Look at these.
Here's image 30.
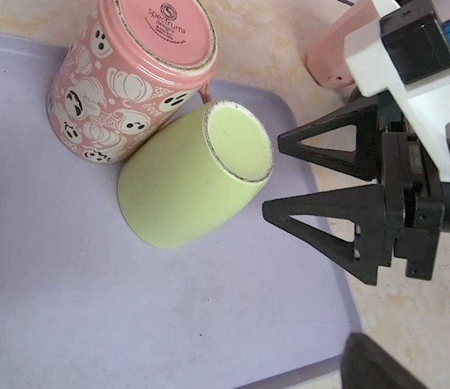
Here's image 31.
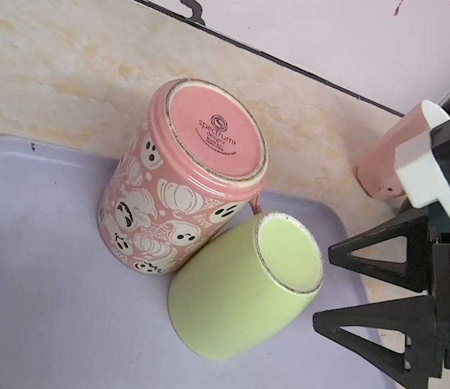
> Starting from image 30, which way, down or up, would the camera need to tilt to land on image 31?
Up.
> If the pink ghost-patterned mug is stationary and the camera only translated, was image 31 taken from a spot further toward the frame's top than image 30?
Yes.
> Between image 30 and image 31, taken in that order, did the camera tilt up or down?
Up.
